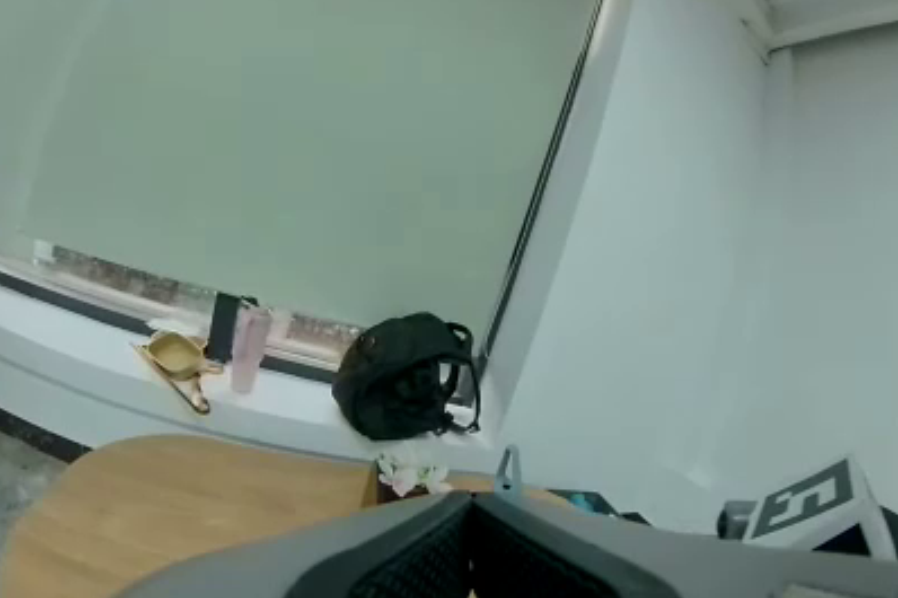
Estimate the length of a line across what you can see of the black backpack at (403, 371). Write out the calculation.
True span ≈ 33.4 cm
Endpoints: (398, 318), (410, 435)
Span in the image = √((410 − 398)² + (435 − 318)²) = 118 px
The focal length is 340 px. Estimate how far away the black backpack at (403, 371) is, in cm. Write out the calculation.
Distance from the camera = focal length × true span ÷ span in the image = 340 × 33.4 ÷ 118 = 96.2 cm
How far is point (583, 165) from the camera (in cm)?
100.1
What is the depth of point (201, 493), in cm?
41.0
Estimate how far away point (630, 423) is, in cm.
127.4
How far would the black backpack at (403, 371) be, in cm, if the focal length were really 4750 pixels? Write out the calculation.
Distance from the camera = focal length × true span ÷ span in the image = 4750 × 33.4 ÷ 118 = 1344.5 cm
